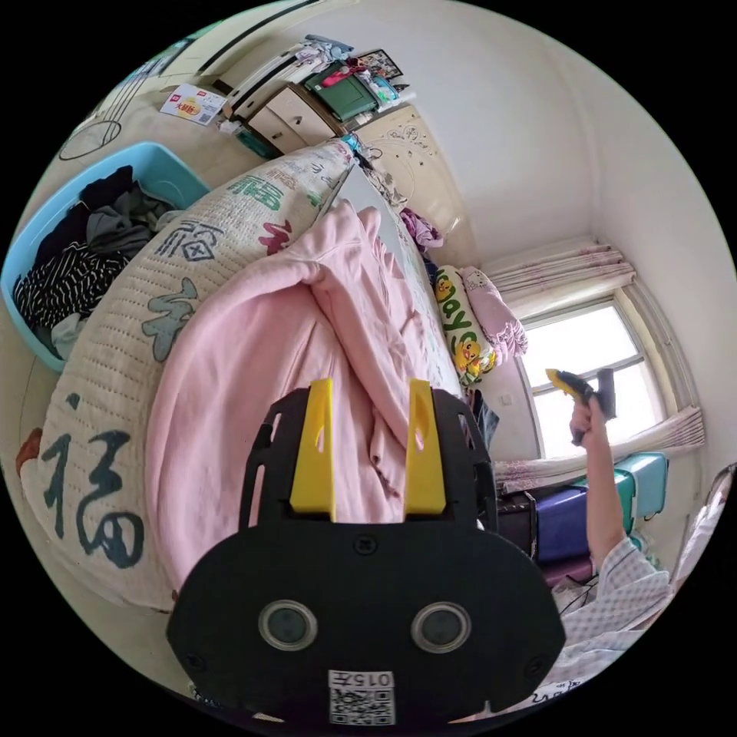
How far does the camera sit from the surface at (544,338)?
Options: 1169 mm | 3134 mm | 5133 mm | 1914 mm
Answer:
1914 mm
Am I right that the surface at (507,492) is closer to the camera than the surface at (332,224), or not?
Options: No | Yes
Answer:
No
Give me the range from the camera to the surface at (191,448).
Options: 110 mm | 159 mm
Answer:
110 mm
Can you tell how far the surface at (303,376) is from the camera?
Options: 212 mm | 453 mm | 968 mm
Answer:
212 mm
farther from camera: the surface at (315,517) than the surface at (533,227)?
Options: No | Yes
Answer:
No
